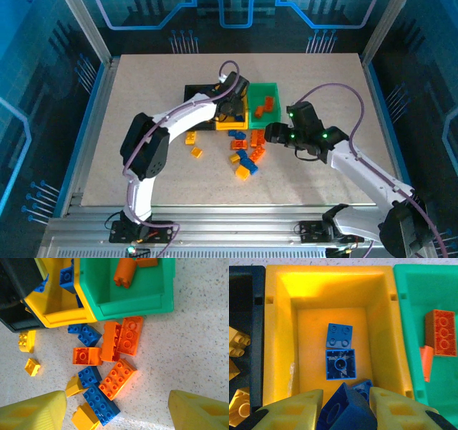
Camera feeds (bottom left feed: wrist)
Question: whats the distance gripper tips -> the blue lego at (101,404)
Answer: 15.1cm.

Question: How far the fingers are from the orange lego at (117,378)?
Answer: 13.3cm.

